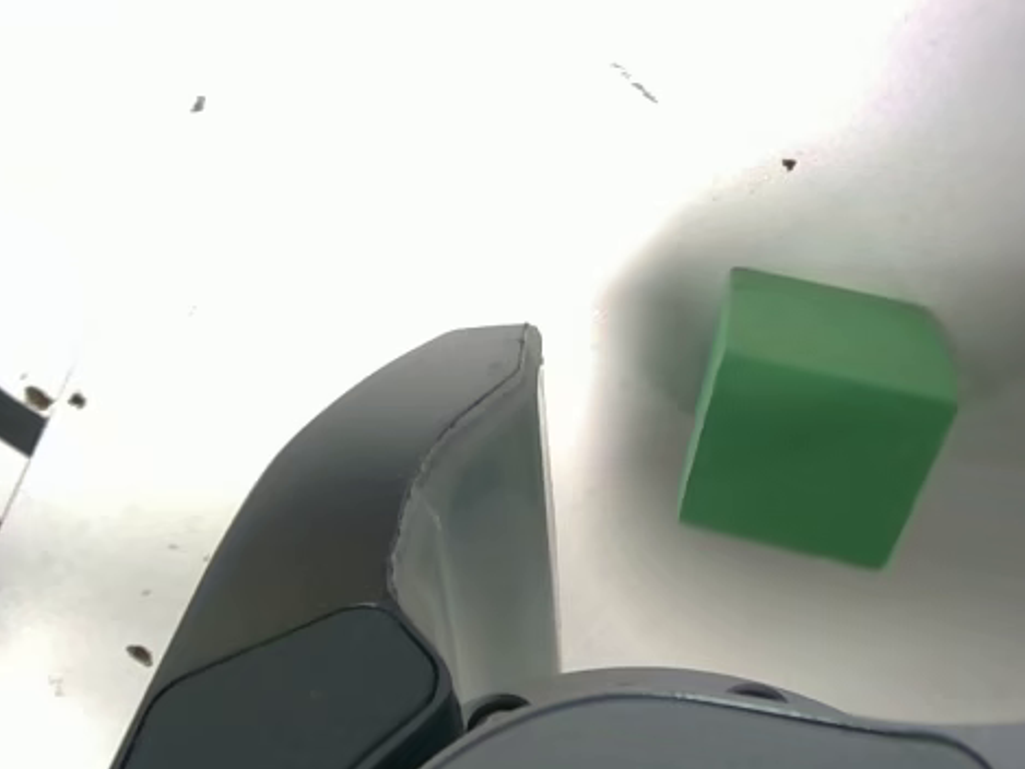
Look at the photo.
(1) If the picture were rotated 90 degrees to the left, would the green cube at (x=827, y=405) sit below or above the narrow black strip?
Solution: Above.
(2) Suppose the narrow black strip got nudged directly toward the green cube at (x=827, y=405). Would it move to the left or right in the image?
Solution: Right.
